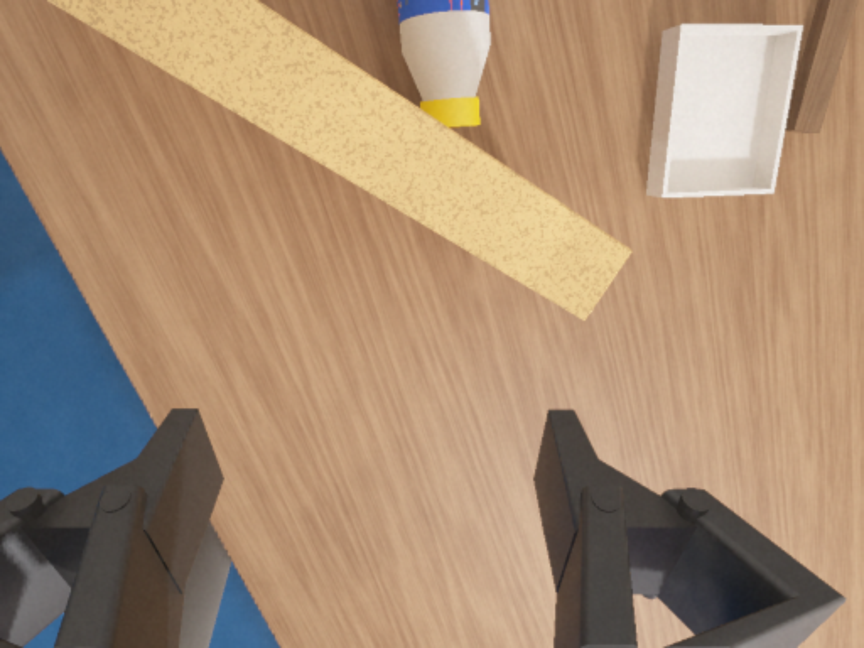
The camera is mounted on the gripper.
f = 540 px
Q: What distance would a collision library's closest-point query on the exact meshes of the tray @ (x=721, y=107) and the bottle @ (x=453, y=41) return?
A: around 105 millimeters
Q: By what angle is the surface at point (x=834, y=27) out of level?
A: around 0 deg
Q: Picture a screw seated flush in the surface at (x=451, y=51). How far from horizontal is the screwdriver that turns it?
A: around 69 deg
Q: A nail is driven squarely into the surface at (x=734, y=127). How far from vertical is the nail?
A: around 0 deg
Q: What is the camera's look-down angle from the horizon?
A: around 70 deg
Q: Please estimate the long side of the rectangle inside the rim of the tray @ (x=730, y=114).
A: around 85 millimeters
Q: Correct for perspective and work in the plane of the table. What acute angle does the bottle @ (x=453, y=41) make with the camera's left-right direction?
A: around 85 deg
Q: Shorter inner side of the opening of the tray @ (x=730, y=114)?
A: around 67 millimeters
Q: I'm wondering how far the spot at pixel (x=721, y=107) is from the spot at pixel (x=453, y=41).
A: around 176 millimeters
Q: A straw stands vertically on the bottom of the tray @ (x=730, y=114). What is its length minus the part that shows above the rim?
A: around 15 millimeters
